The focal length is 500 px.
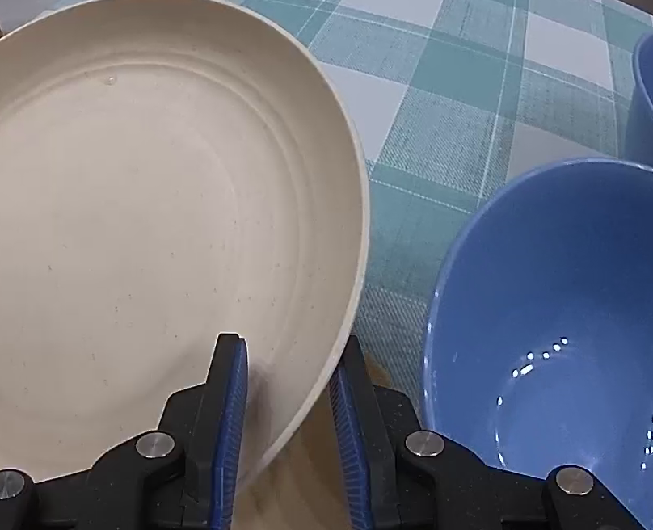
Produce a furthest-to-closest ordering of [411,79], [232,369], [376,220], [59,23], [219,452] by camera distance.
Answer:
1. [411,79]
2. [376,220]
3. [59,23]
4. [232,369]
5. [219,452]

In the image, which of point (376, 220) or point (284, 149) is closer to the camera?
point (284, 149)

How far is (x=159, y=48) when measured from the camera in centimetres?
17.1

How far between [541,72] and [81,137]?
0.316 m

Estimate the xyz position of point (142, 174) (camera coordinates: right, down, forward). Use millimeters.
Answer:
(-63, -31, 159)

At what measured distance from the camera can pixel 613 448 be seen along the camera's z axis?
7.35 inches

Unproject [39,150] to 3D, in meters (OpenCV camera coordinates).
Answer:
(-0.112, -0.043, 0.166)

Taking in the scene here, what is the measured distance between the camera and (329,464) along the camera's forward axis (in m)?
0.190

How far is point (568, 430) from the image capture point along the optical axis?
194 millimetres

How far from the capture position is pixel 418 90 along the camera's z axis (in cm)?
30.9

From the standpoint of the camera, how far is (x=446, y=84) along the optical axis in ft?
1.027

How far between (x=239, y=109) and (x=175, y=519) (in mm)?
133

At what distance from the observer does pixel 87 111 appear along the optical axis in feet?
0.557

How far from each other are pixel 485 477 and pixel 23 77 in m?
0.215

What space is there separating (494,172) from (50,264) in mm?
238

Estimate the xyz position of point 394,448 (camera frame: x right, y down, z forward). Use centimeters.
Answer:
(1.2, 3.3, 8.3)

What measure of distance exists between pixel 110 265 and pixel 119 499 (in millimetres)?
100

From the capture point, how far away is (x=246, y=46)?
15.9 centimetres

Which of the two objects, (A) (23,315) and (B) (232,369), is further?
(A) (23,315)

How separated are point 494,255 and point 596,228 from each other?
0.056 m

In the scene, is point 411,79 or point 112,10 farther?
point 411,79

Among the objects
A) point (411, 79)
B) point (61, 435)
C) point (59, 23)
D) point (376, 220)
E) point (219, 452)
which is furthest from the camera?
point (411, 79)

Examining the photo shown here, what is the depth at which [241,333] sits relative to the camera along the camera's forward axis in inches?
5.43
